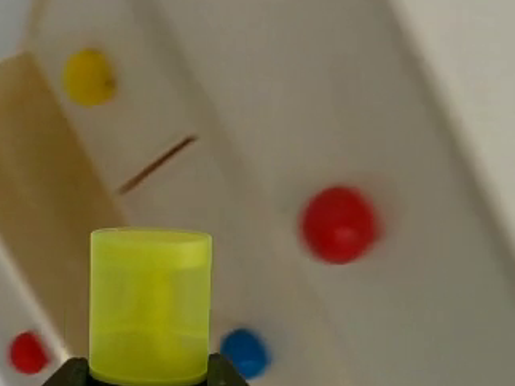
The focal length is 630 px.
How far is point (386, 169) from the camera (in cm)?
13.7
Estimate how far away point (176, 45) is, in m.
0.175
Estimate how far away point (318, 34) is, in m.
0.133
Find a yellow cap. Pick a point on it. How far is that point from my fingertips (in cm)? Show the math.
Where the fingertips would meet: pixel (150, 370), depth ≈ 14.9 cm
Yellow cap: pixel (150, 308), depth ≈ 12.6 cm
Ahead = object depth - fingertip depth = 12.6 - 14.9 = -2.3 cm
Right of the fingertips ≈ 0.1 cm
Down from the fingertips ≈ -1.5 cm
Straight-line distance = √(ahead² + right² + down²) = √((-2.3)² + 0.1² + (-1.5)²) = 2.7 cm
